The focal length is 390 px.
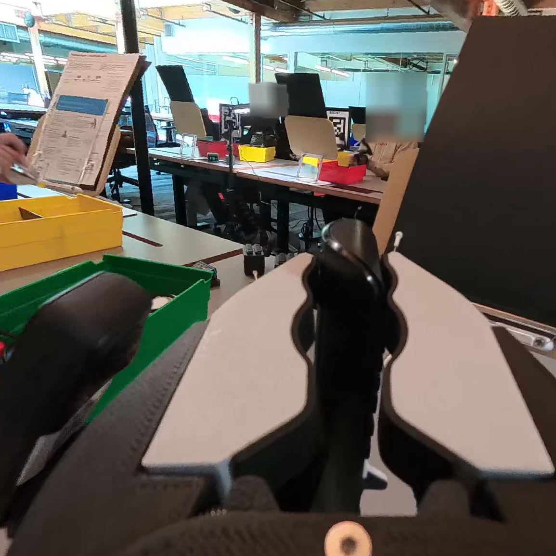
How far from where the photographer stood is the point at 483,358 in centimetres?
7.9

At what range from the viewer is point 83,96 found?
1329 mm

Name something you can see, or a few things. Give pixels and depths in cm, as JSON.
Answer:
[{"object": "green bin", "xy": [19, 301], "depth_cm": 63.1}]

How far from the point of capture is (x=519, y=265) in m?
0.437

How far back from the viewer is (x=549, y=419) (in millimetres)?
64

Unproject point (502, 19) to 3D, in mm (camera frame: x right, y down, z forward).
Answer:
(348, -398, 540)

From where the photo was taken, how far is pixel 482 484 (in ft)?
0.190

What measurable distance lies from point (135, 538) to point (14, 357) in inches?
4.26

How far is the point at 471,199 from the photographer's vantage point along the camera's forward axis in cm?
48.8

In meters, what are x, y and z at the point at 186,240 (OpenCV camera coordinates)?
(-0.237, -0.104, 1.172)

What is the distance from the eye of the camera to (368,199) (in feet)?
6.493

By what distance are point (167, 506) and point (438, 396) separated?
0.164 feet

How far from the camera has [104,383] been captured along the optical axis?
17.0 centimetres
